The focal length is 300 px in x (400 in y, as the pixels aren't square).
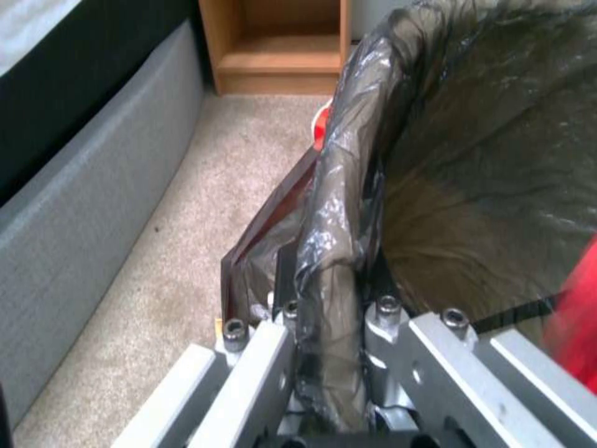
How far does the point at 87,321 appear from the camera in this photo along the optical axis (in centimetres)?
53.4

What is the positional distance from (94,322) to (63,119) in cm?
25.9

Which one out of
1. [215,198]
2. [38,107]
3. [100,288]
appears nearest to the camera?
[38,107]

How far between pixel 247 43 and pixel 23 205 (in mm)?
791

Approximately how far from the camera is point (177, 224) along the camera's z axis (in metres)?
0.670

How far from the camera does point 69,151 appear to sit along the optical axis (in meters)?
0.488

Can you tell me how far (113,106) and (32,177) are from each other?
17.3 centimetres

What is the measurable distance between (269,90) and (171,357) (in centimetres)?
68.5

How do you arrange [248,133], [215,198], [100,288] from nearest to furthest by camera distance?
[100,288]
[215,198]
[248,133]

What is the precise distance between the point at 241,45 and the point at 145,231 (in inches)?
23.99

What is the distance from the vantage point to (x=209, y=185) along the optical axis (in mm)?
738

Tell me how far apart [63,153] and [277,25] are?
2.746 ft

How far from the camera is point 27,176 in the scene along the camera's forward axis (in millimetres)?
441

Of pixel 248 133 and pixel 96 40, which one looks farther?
pixel 248 133

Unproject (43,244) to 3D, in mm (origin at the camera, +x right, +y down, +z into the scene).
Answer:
(-364, 22, 441)

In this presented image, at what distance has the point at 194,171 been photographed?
0.776 m

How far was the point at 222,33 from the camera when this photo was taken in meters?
0.964

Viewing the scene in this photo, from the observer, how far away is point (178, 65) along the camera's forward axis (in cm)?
76.6

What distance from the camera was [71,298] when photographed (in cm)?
49.6

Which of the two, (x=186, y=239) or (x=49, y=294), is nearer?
(x=49, y=294)

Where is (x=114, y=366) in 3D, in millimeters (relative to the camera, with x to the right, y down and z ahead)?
(-291, 169, 488)

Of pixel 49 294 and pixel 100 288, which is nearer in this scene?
pixel 49 294

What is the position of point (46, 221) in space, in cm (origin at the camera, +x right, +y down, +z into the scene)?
(-36.1, -0.4, 44.2)
